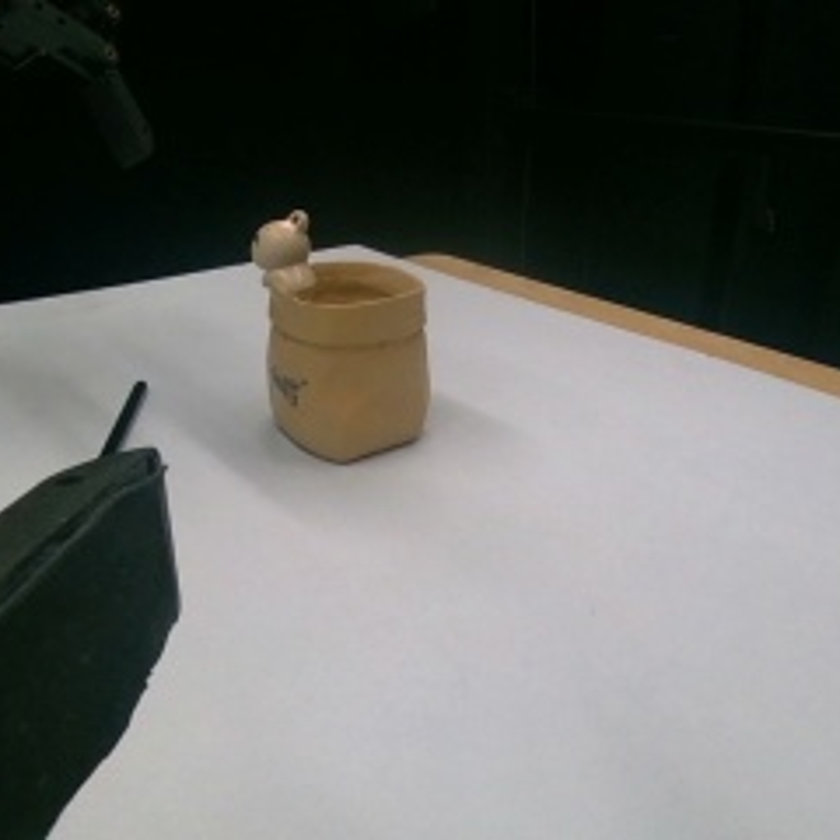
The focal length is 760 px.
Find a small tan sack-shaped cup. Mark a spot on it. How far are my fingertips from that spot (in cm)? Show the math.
Where the fingertips would meet: at (531, 464), depth: about 11.2 cm
Small tan sack-shaped cup: at (344, 348), depth: about 33.1 cm
Ahead = object depth - fingertip depth = 33.1 - 11.2 = 21.9 cm
Right of the fingertips: about -6.4 cm
Down from the fingertips: about -3.7 cm
Straight-line distance = sqrt(ahead^2 + right^2 + down^2) = sqrt(21.9^2 + (-6.4)^2 + (-3.7)^2) = 23.1 cm
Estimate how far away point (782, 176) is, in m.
1.60
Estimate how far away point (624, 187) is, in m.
1.55
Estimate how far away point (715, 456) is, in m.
0.37
